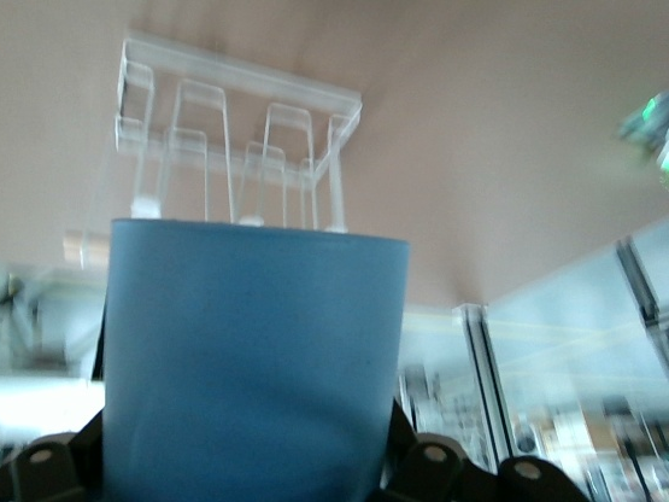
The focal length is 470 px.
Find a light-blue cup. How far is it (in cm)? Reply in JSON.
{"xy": [252, 350], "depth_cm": 8.9}
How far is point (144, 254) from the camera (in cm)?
9.5
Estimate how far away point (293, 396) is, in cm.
9.1
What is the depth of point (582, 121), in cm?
50.1
